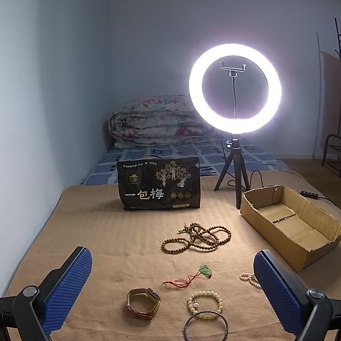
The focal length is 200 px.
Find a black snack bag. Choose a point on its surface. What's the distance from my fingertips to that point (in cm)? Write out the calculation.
Where the fingertips would meet: pixel (170, 245), depth ≈ 13.1 cm
Black snack bag: pixel (158, 189), depth ≈ 56.7 cm
Forward = object depth - fingertip depth = 56.7 - 13.1 = 43.6 cm
Right of the fingertips ≈ -3.5 cm
Down from the fingertips ≈ -4.9 cm
Straight-line distance = √(forward² + right² + down²) = √(43.6² + (-3.5)² + (-4.9)²) = 44.0 cm
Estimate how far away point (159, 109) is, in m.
1.181
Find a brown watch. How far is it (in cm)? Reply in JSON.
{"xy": [142, 304], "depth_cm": 31.2}
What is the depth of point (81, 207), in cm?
60.9
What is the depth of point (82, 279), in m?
0.095
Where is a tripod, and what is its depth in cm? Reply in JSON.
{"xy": [234, 89], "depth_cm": 46.7}
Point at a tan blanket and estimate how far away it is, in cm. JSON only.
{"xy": [112, 242], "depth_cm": 46.1}
